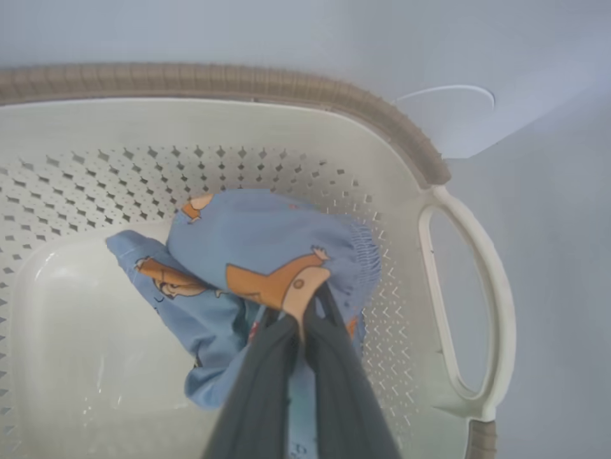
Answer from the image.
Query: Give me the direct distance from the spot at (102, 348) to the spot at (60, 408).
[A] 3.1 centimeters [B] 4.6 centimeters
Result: B
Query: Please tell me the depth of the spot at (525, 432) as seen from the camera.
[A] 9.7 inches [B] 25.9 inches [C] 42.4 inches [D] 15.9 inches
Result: A
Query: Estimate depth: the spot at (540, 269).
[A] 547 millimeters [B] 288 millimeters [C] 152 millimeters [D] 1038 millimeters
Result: B
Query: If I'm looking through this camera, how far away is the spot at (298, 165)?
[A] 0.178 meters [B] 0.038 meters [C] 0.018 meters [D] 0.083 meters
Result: A
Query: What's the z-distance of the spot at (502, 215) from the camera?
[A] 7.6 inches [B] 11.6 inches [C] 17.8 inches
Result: B
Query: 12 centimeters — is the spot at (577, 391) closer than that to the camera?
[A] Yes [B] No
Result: B
